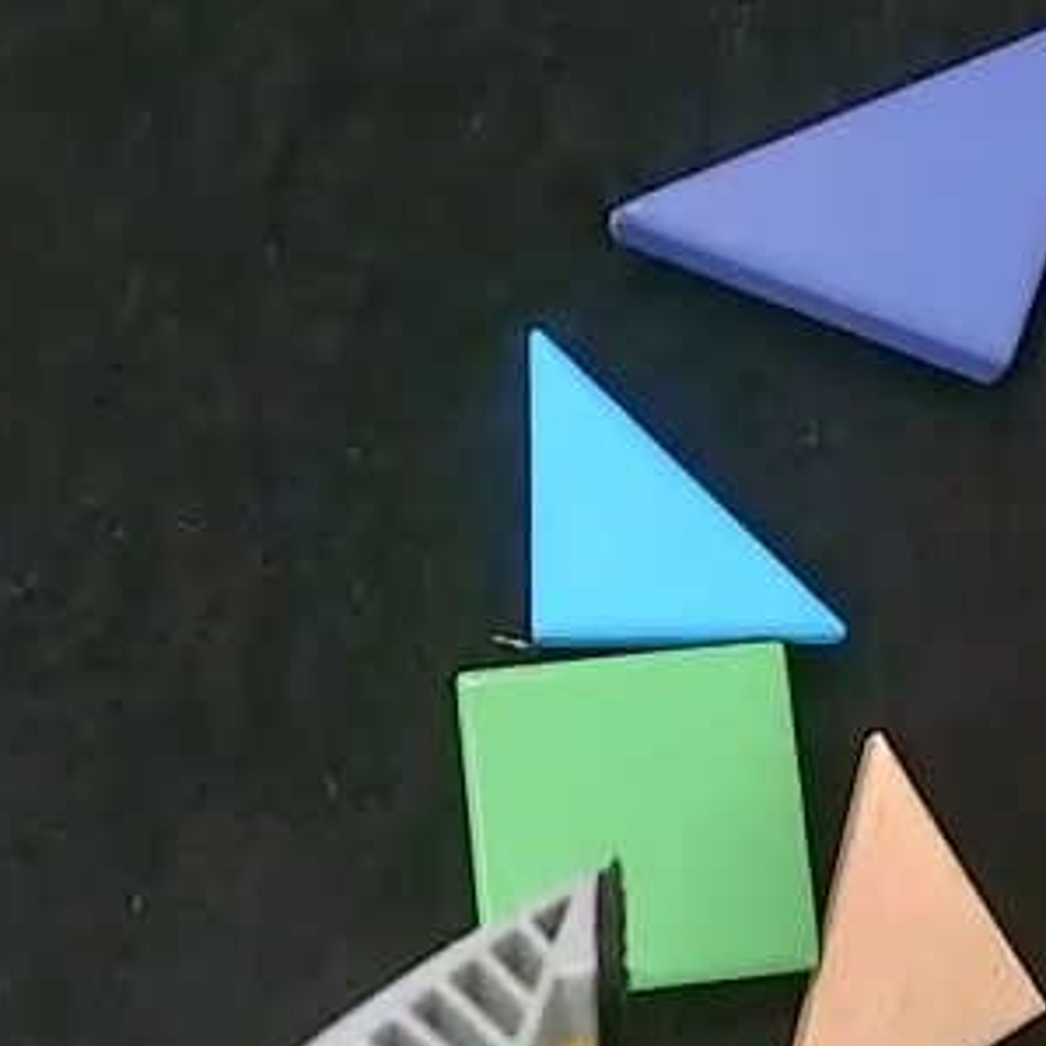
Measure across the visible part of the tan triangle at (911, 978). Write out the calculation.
Real size ≈ 2.4 cm
Edge pixels: (823, 957), (1044, 1010)
Size in pixels = √((1044 - 823)² + (1010 - 957)²) = 227 px
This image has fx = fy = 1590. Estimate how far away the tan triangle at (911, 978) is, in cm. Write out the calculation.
Depth = focal length · real size / size in pixels = 1590 · 2.4 / 227 = 16.8 cm
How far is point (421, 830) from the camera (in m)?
0.17
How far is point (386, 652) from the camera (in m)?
0.17
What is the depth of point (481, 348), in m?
0.18
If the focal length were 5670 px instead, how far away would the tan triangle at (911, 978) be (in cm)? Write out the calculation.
Depth = focal length · real size / size in pixels = 5670 · 2.4 / 227 = 59.9 cm
